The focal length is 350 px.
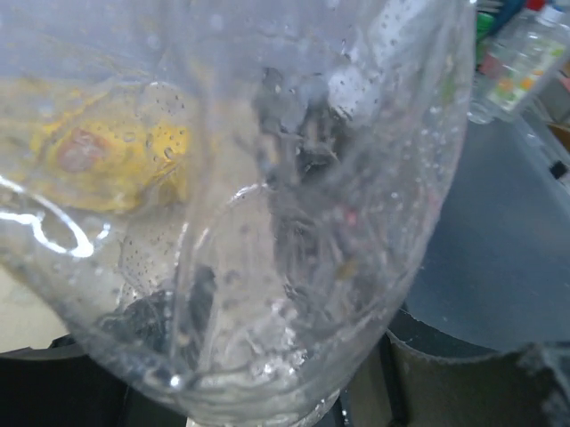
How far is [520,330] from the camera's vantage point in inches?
17.45

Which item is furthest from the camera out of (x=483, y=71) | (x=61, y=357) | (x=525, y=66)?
(x=483, y=71)

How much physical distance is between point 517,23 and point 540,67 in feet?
0.29

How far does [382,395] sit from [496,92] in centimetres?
77.7

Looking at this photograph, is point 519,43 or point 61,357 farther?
point 519,43

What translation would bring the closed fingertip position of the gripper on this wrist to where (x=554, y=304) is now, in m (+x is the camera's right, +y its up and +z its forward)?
(0.375, -0.098, 0.329)

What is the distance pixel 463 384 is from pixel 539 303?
542mm

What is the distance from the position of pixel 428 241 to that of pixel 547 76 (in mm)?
413

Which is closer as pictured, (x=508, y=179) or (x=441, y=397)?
(x=441, y=397)

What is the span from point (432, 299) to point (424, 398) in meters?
0.43

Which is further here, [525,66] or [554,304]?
[525,66]

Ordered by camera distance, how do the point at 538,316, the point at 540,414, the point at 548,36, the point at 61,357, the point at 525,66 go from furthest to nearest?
1. the point at 525,66
2. the point at 548,36
3. the point at 538,316
4. the point at 61,357
5. the point at 540,414

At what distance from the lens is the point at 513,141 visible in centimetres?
68.5

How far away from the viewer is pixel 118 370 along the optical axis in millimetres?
67

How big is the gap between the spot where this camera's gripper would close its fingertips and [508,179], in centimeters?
62.0

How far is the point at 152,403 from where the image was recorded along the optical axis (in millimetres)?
85

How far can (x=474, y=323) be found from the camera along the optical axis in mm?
438

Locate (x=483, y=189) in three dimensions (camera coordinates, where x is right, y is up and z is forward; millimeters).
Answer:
(328, 47, 587)

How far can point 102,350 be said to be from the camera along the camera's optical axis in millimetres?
68

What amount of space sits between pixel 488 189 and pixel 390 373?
617mm

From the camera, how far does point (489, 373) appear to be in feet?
0.13

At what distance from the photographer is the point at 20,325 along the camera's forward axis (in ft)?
1.14

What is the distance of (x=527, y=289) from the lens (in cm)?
48.3

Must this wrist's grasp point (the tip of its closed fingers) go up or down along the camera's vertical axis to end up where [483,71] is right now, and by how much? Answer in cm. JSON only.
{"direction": "up", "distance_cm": 31.6}

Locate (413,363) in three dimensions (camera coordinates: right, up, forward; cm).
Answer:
(2.0, -2.4, 5.6)

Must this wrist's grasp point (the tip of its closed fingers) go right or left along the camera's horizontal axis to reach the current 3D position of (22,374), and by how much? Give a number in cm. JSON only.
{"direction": "left", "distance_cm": 2.6}

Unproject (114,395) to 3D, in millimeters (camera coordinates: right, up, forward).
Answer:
(-33, -34, 65)
